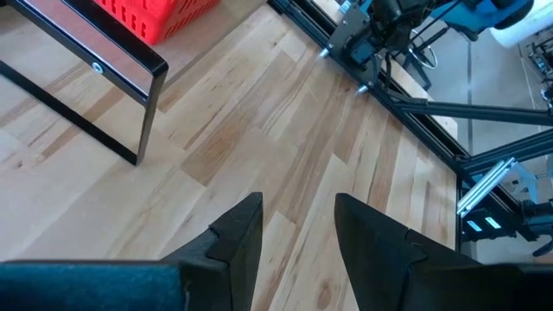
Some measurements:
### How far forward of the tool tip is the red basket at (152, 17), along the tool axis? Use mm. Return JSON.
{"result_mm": 81}

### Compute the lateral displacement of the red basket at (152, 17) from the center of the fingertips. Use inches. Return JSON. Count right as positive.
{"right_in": -3.3}

